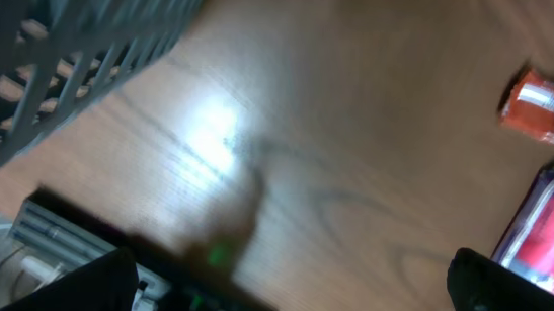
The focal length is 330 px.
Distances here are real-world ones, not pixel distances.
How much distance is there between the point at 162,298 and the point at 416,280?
284mm

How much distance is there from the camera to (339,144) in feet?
1.02

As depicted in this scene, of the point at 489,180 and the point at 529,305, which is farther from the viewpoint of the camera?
the point at 489,180

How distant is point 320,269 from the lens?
37.3cm

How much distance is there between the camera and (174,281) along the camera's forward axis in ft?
1.22

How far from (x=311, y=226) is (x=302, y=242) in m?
0.02

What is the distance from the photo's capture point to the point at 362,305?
0.39 m

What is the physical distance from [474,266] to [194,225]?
0.32 metres

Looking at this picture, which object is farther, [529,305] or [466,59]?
[466,59]

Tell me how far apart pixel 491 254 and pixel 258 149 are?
278 mm

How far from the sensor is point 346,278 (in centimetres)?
37.4

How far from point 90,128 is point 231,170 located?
0.469ft

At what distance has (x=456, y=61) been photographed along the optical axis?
273 mm

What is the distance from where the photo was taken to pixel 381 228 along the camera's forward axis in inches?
13.58

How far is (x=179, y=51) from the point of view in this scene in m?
0.29

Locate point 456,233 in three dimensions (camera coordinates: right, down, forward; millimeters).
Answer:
(190, 83, 340)

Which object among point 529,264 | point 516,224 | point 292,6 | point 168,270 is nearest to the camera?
point 292,6

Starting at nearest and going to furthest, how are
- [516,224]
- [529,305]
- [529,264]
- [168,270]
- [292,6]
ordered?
[529,305] → [292,6] → [529,264] → [516,224] → [168,270]

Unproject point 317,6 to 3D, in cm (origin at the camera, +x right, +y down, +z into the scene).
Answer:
(3.3, -12.2, 26.6)

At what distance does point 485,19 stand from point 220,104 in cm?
23.7

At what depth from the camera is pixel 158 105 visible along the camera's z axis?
0.31m

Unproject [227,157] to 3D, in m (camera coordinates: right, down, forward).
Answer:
(-0.048, 0.002, 0.327)

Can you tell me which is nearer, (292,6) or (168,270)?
(292,6)
